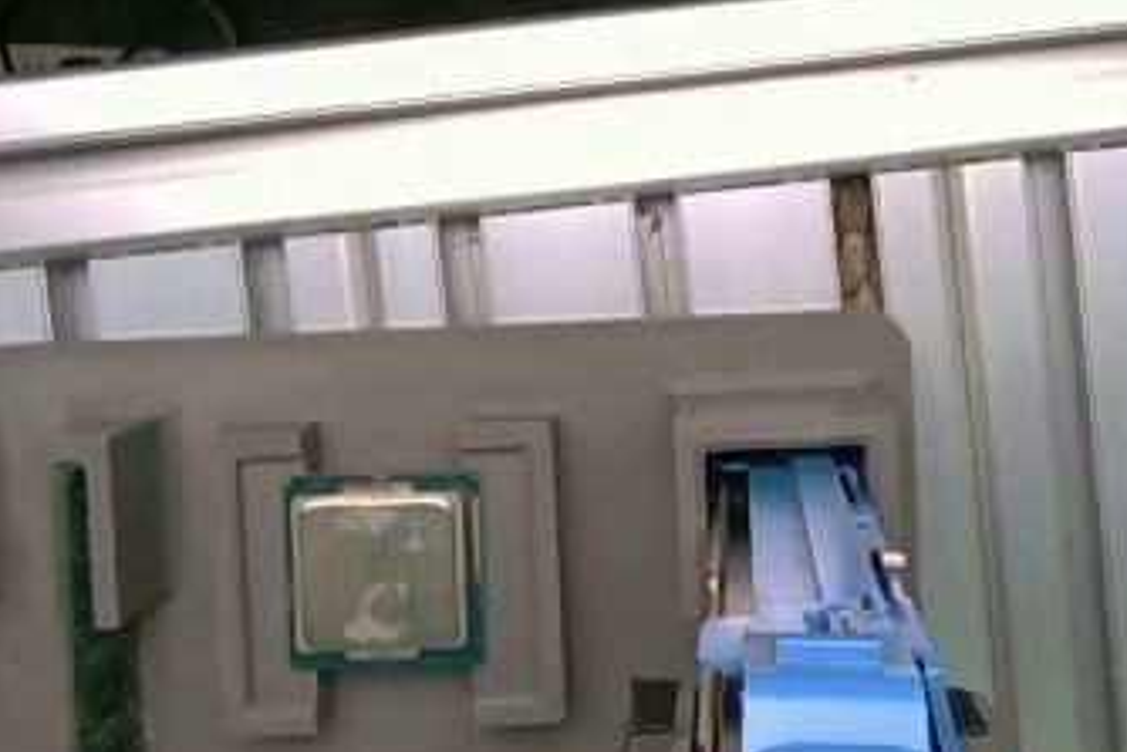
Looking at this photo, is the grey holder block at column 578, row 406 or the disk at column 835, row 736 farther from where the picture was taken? The grey holder block.
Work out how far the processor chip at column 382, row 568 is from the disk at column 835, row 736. 15.1 cm.
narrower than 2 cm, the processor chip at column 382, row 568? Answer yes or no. No.
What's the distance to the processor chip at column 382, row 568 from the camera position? 24.9 cm.
